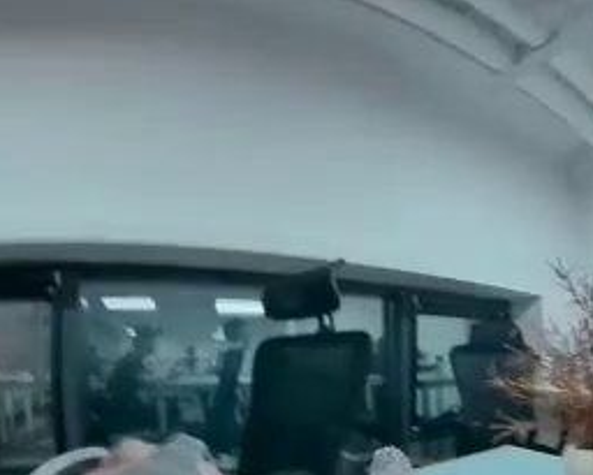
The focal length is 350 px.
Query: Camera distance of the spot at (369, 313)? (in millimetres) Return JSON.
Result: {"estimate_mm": 2165}
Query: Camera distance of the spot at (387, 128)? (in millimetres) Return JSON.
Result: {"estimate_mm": 2112}
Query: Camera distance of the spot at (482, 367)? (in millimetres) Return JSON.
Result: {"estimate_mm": 1735}
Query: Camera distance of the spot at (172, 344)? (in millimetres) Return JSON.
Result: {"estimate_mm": 1737}
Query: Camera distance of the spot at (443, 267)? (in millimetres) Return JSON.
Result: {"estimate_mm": 1990}
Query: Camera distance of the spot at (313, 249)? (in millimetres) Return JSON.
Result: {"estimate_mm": 1777}
